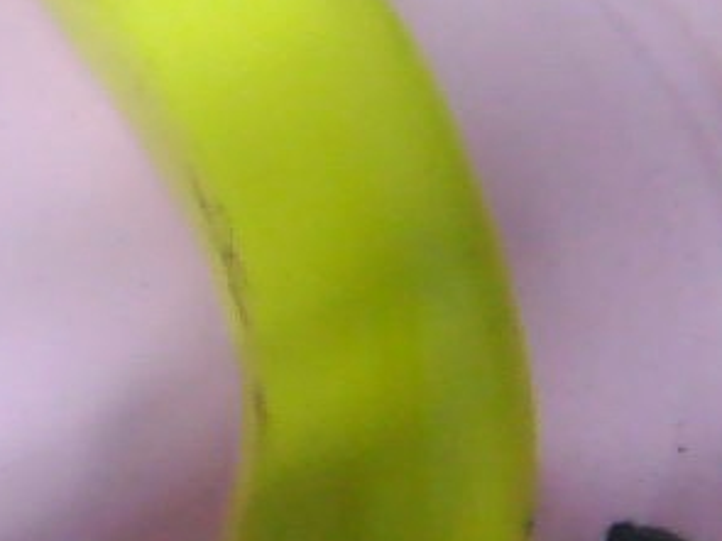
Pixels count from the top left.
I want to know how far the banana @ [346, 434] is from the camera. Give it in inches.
5.2 in from the camera.
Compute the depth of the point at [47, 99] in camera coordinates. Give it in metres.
About 0.190 m from the camera.
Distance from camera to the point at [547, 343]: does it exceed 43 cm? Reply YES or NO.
NO.
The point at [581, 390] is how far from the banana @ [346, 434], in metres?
I get 0.056 m.
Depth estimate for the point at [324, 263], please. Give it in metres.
It's about 0.135 m away.
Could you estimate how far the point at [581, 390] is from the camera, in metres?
Roughly 0.178 m.
